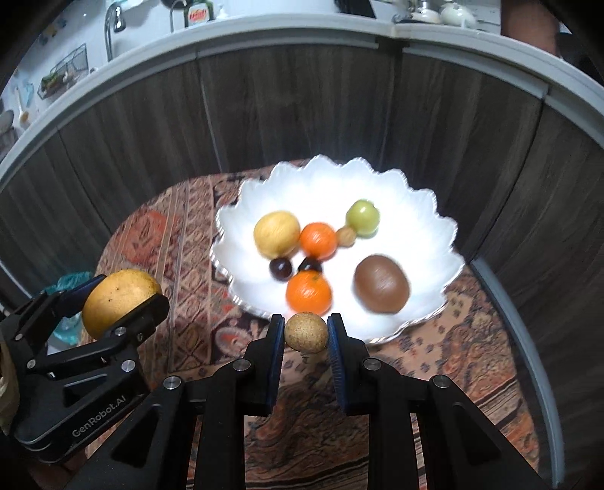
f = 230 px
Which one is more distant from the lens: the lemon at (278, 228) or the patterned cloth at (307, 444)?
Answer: The lemon.
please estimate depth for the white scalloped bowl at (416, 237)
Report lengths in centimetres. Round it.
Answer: 28 cm.
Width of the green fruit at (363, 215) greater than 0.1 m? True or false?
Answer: False.
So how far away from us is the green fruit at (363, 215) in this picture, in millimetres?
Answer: 283 mm.
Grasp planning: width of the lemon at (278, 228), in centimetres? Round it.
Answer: 5 cm.
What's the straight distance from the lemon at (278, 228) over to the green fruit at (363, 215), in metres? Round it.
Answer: 0.11 m.
